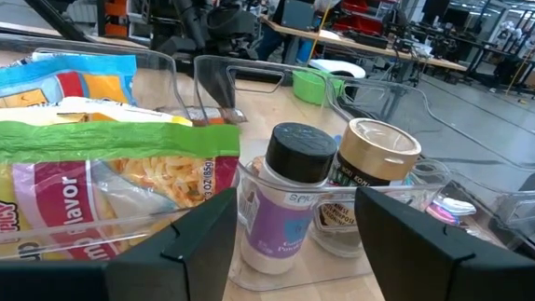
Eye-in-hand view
### How far is the jars at pixel (x=298, y=197) displaced sideways from the gripper fingers?
Right by 0.4 inches.

### Tell me how much farther the gripper must advance to line up with the jars at pixel (x=298, y=197).
(A) 14.8 inches
(B) 8.6 inches
(C) 5.0 inches
(D) 2.9 inches
D

